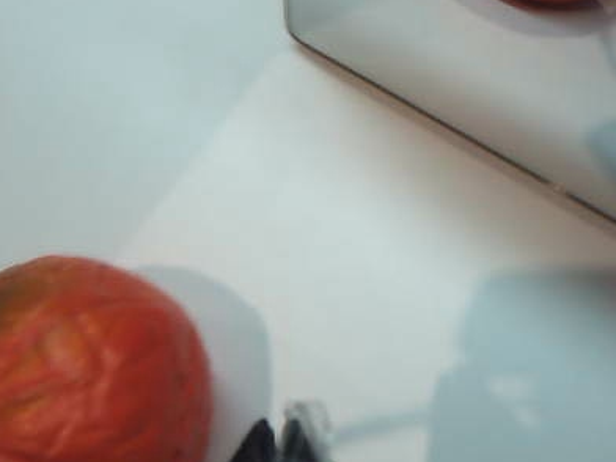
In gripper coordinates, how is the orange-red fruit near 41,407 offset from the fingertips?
left: 52 millimetres, down: 34 millimetres, forward: 30 millimetres
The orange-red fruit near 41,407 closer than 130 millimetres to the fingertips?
yes
